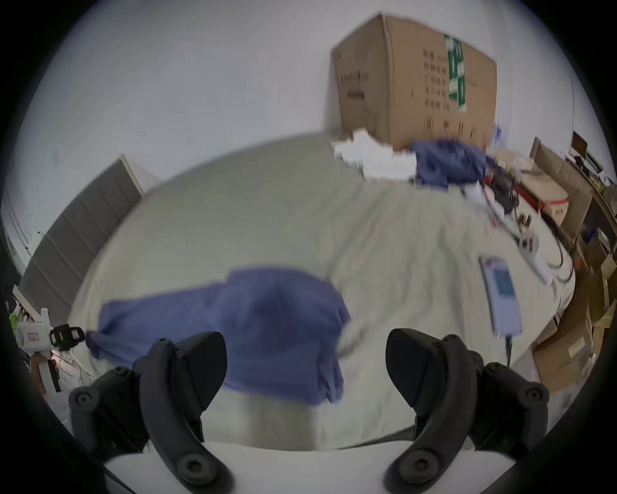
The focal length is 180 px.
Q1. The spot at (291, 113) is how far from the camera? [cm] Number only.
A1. 86.9

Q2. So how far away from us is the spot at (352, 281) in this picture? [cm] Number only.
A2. 27.4

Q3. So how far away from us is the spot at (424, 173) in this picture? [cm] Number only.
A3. 42.0

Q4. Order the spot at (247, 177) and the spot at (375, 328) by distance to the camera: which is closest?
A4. spot at (375, 328)

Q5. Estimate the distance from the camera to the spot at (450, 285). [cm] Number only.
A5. 23.4

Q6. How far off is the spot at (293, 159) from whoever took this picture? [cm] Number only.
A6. 66.0

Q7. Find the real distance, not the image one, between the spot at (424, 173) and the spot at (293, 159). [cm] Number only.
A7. 47.1

